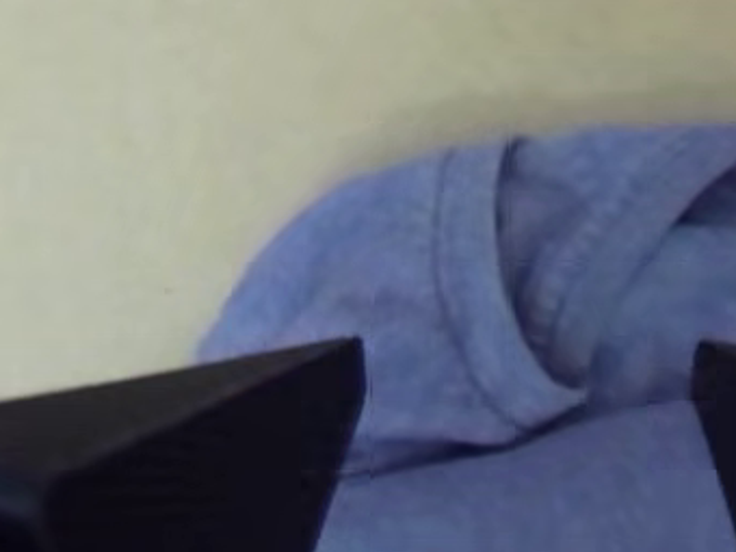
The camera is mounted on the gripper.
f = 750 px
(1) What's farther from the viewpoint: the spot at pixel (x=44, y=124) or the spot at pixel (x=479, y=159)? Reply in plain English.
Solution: It would be the spot at pixel (x=44, y=124).
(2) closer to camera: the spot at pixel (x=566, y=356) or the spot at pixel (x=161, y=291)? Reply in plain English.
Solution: The nearer one is the spot at pixel (x=566, y=356).
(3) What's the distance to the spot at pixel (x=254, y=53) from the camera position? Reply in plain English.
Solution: Its depth is about 230 millimeters.
